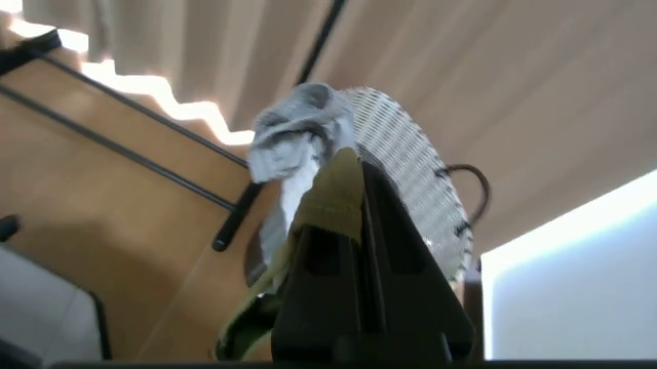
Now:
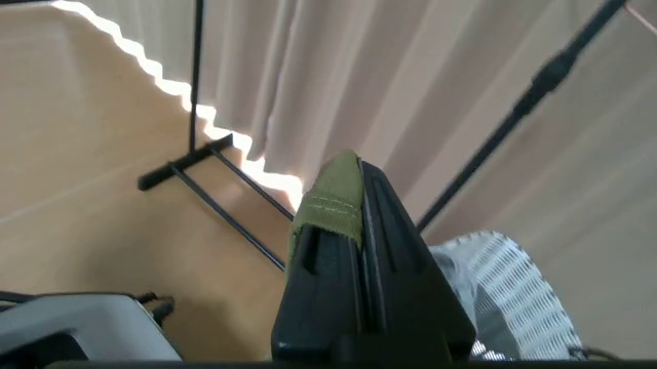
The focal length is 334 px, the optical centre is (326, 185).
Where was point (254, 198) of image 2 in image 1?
[112, 105]
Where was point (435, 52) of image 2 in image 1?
out of view
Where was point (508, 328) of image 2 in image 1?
[389, 175]
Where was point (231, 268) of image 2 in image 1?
[100, 183]
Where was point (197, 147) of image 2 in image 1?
[7, 47]
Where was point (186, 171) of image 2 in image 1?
[3, 81]
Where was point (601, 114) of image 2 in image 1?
out of view
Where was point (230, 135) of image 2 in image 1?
[53, 32]
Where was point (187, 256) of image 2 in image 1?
[36, 180]
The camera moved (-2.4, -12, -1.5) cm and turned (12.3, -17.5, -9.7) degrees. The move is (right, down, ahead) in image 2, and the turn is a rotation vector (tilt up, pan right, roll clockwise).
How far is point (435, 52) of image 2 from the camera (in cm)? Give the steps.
Same point in image 1: out of view, so can't triangulate
Depth by eye ≈ 69.1 cm
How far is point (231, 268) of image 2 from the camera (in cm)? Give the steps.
Same point in image 1: (100, 183)
Lens distortion: small
With the camera's turn undone = (100, 183) rotated by (-12.3, 17.5, 9.7) degrees = (222, 226)
Parallax in y = 226 - 268 = -42 px
Pixels from centre = 226 - 185 = 41 px
Depth = (focal length × move down - pixels from centre × move ahead) / parallax = (334 × (-12) - 41 × (-1.5)) / (-42) = (-4008 - (-61.5)) / (-42) = -3946.5 / (-42) = 94.0 cm
